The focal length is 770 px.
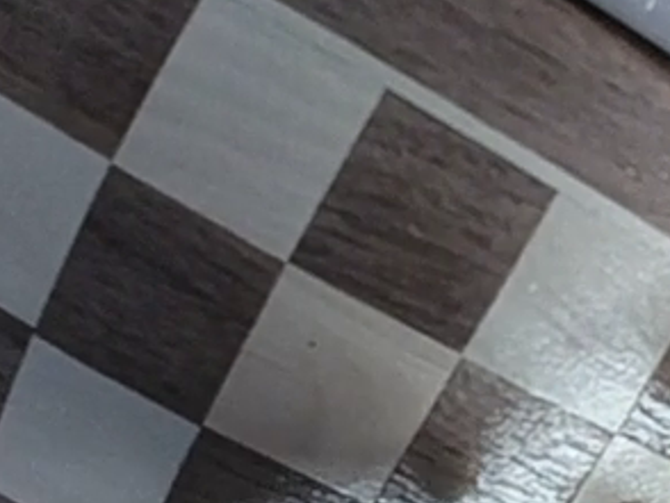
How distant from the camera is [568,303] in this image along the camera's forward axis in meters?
0.116

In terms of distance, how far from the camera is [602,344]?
0.118 meters

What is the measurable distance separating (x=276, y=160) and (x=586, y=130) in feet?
0.155

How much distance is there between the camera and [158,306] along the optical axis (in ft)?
0.381

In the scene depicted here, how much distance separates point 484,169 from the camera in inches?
4.45

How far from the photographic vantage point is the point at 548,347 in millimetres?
118

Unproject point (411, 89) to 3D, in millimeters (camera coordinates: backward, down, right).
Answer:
(-111, -24, 11)

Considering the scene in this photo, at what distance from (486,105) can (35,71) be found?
0.227 ft

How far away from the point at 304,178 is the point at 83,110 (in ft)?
0.116

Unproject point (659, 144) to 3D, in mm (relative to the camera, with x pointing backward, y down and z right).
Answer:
(-112, -17, 51)

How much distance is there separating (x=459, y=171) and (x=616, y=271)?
30 mm

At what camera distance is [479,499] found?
12.2 centimetres

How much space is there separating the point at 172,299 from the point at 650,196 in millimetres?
76

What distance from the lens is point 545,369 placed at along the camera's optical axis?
118mm

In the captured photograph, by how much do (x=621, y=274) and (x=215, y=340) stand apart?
6.4 centimetres

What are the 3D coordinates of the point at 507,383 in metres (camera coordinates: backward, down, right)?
(-0.118, 0.021, 0.027)

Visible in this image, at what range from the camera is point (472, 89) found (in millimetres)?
111

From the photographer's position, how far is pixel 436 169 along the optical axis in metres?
0.113
